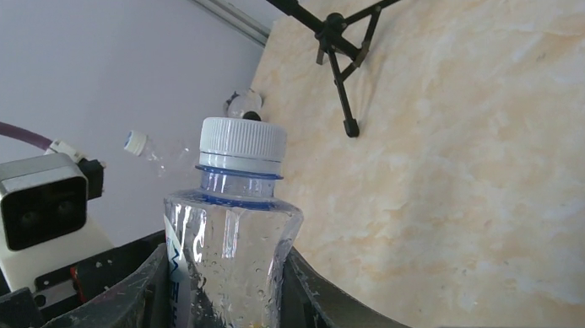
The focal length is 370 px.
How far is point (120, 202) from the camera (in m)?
0.730
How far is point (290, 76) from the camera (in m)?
0.632
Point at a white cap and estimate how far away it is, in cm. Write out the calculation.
Pixel: (242, 144)
Edge pixels: (200, 140), (285, 150)
Span in pixels = sqrt((285 - 200)^2 + (150 - 140)^2) = 86 px
True span ≈ 3.0 cm
Depth = focal length * true span / span in pixels = 370 * 3.0 / 86 = 12.9 cm
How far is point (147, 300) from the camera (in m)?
0.092
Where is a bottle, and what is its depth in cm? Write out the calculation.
Pixel: (232, 226)
Edge pixels: (169, 258), (284, 258)
Span in pixels = 284 - 169 = 115 px
True span ≈ 3.9 cm
Depth = focal length * true span / span in pixels = 370 * 3.9 / 115 = 12.5 cm
